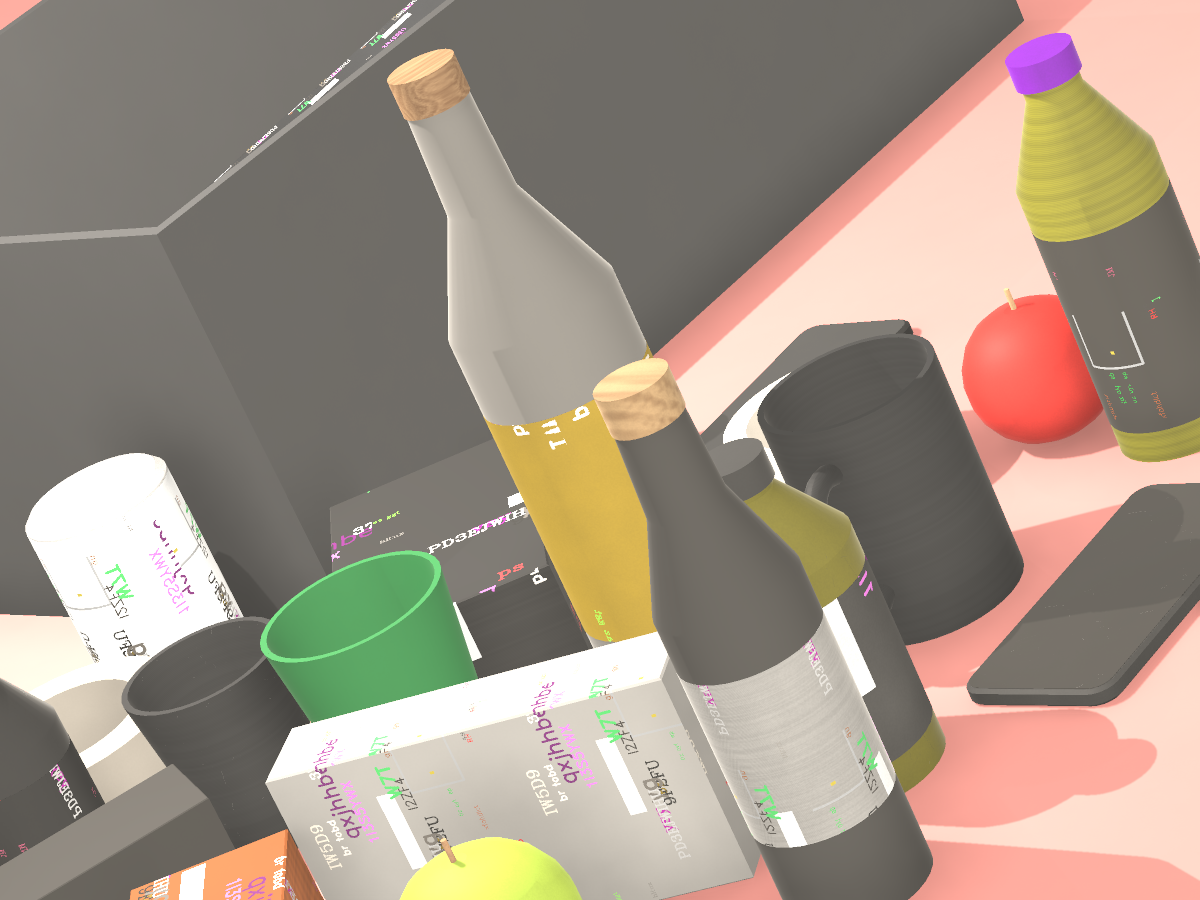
Q1. Estimate how far from the lens the surface at (76, 870) is.
(A) 0.4 metres
(B) 0.9 metres
(C) 1.8 metres
A1. (C) 1.8 metres

Q2. Depth estimate for the surface at (107, 783), please.
(A) 3.3 metres
(B) 0.7 metres
(C) 2.0 metres
(D) 1.2 metres
A2. (C) 2.0 metres

Q3. is the bottle at (536, 351) further away than 0.9 metres from cam
(A) No
(B) Yes
A3. (B) Yes

Q4. How far off is the cup at (219, 720) from whoever took this picture?
(A) 1.9 metres
(B) 1.3 metres
A4. (A) 1.9 metres

Q5. The surface at (504, 842) from the bottle at (536, 351), distance?
(A) 0.3 metres
(B) 0.2 metres
A5. (B) 0.2 metres

Q6. Quick one: the surface at (942, 398) or the surface at (11, 401), which is farther out from the camera?
(A) the surface at (11, 401)
(B) the surface at (942, 398)
A6. (A) the surface at (11, 401)

Q7. Depth of the phone at (1103, 608) from the viewer?
(A) 0.9 metres
(B) 1.3 metres
(C) 1.8 metres
A7. (C) 1.8 metres

Q8. Not the pixel distance, the real one: how far is the phone at (1103, 608) from the cup at (219, 720)?
(A) 0.4 metres
(B) 0.7 metres
(C) 1.9 metres
(D) 1.1 metres
A8. (A) 0.4 metres

